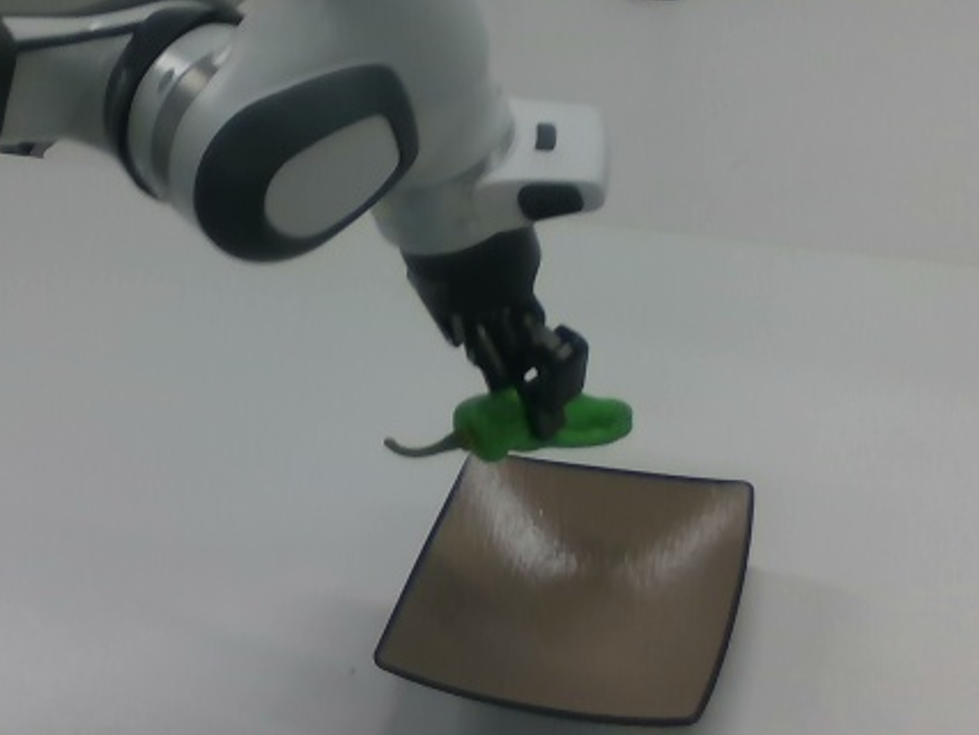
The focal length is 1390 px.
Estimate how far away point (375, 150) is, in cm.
63.6
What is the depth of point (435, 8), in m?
0.636
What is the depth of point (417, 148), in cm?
67.2
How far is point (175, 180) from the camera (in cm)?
63.3
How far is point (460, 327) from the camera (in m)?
0.812
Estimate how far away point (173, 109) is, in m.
0.636
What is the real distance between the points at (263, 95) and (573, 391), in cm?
29.0
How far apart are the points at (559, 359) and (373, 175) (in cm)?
18.0
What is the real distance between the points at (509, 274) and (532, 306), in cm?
3.1
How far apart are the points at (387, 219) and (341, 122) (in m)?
0.112
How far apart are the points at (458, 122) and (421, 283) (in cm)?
11.7
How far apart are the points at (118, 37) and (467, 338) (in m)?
0.277
